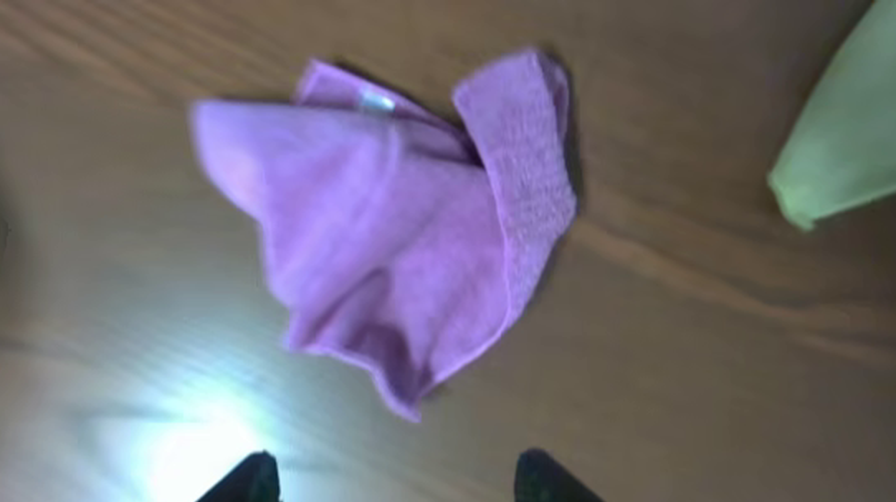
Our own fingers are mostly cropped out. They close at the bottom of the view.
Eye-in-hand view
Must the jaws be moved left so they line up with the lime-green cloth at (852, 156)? No
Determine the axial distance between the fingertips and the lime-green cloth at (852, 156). Roughly 23.9 cm
